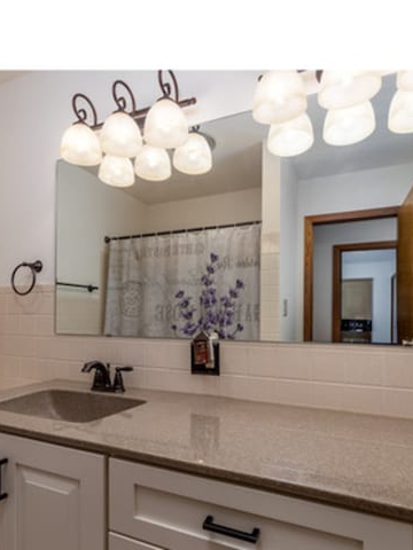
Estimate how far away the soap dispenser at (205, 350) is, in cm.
139.2
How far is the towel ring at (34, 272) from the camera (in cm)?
184.5
